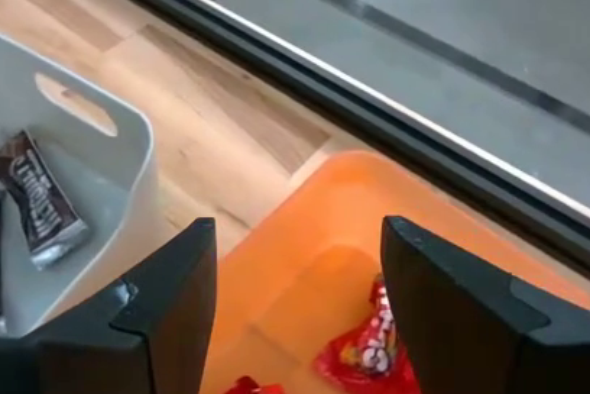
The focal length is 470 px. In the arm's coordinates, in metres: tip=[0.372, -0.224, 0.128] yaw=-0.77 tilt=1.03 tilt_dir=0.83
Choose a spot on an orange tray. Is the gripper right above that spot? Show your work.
Orange tray: pixel (295, 274)
Where the gripper would land: (302, 383)
Offset right in the picture ~ -0.001 m
Offset up in the picture ~ 0.050 m
Picture right, in the arm's axes = (cos(yaw), sin(yaw)) = (cos(-0.77), sin(-0.77)) = (0.718, -0.696)
Picture up, in the arm's axes = (-sin(yaw), cos(yaw)) = (0.696, 0.718)
Move = offset right * picture right + offset up * picture up = -0.001 * (0.718, -0.696) + 0.050 * (0.696, 0.718) = (0.034, 0.037) m
Target = tip + move = (0.372, -0.224) + (0.034, 0.037) = (0.406, -0.187) m
Length of the move = sqrt(0.034**2 + 0.037**2) = 0.050 m
Lined up (within 0.02 m)? 0.050 >= 0.02, so no
